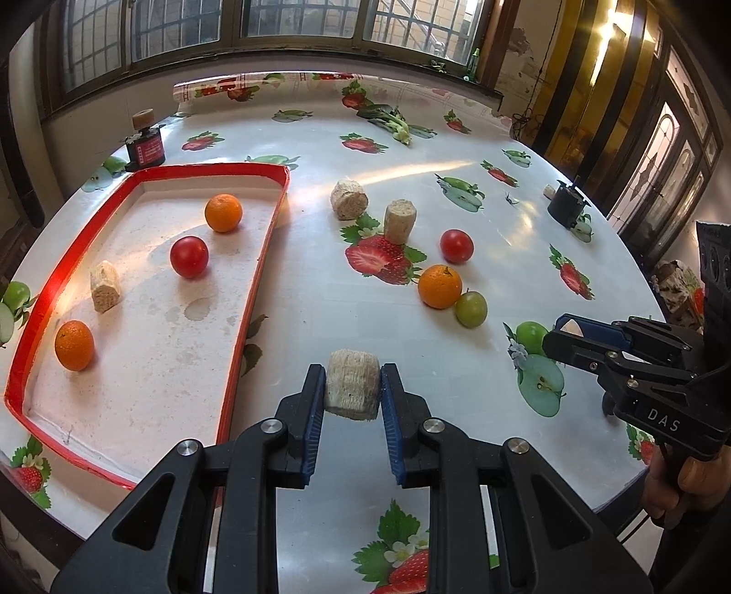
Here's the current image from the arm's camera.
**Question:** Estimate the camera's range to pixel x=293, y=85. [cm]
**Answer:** approximately 48.9 centimeters

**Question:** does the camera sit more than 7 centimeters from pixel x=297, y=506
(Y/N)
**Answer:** Y

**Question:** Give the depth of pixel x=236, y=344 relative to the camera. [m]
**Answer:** approximately 0.143 meters

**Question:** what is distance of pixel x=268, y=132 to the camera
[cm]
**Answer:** approximately 40.0 centimeters

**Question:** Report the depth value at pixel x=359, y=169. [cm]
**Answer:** approximately 34.1 centimeters

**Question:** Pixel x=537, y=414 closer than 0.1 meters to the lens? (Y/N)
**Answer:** N

